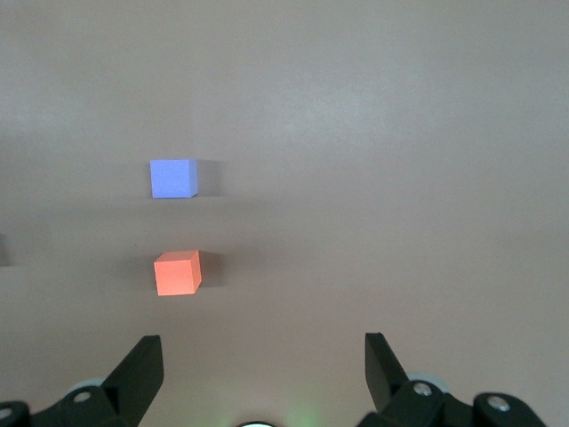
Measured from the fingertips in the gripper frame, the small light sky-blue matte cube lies 6.5 inches left, 2.9 inches up and 15.4 inches forward.
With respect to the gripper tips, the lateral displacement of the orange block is 6.7 inches left.
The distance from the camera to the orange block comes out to 22.5 inches.
